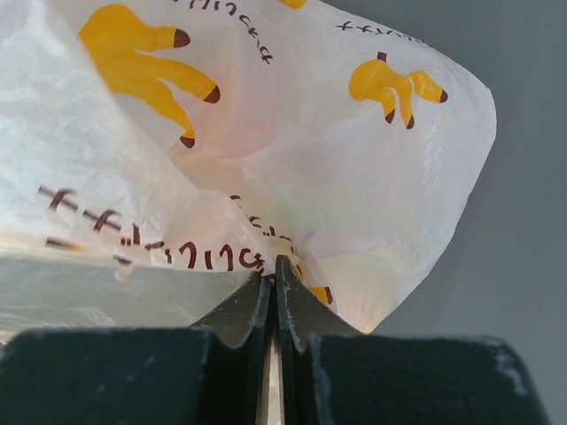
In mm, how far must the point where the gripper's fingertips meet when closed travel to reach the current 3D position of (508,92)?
236

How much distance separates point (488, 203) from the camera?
0.27 meters

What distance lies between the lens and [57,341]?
0.03 meters

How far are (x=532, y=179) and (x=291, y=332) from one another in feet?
0.92

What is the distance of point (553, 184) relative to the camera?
26.7 cm

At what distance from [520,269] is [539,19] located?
189 mm

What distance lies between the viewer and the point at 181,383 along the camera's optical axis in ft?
0.10

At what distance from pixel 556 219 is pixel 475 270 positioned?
7.2cm

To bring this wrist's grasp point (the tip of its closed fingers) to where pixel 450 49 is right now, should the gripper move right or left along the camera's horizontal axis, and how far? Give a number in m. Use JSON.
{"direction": "right", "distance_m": 0.130}

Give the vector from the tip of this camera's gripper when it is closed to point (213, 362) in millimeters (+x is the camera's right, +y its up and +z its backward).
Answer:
(-3, 6, 116)

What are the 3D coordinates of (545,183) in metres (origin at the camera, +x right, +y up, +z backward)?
(0.205, 0.025, -0.268)

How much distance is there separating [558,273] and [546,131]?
4.50 inches

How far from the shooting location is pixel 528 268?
280 mm

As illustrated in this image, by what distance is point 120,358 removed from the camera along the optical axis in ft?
0.10

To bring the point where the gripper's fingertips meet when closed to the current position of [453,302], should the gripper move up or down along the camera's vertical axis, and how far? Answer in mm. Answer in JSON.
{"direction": "down", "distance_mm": 54}

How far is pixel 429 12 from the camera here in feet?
0.83

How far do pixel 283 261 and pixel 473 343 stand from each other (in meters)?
0.10

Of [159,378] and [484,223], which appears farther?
[484,223]

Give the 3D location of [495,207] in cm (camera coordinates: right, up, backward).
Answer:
(16.9, 0.6, -27.4)

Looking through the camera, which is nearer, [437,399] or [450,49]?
[437,399]

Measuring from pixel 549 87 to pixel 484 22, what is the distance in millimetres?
69

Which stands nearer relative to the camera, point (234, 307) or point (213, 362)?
point (213, 362)

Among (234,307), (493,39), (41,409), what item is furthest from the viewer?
(493,39)

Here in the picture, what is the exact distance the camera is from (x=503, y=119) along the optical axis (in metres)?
0.26

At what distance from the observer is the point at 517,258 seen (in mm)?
279

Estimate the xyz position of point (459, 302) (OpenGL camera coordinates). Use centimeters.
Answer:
(14.9, -7.4, -29.2)

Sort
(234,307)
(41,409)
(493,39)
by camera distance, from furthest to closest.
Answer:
(493,39) > (234,307) > (41,409)
